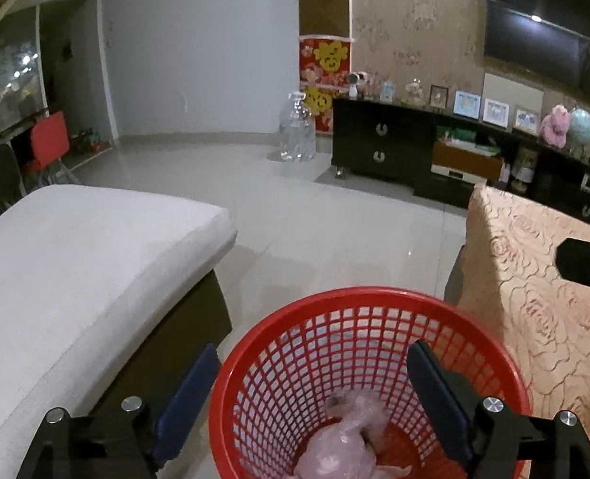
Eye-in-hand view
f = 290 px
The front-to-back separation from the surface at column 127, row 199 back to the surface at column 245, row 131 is 170.7 cm.
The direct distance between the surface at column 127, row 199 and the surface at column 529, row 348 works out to 65.0 cm.
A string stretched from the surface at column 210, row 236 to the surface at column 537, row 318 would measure 46.5 cm.
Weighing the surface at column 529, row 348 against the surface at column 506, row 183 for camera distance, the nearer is the surface at column 529, row 348.
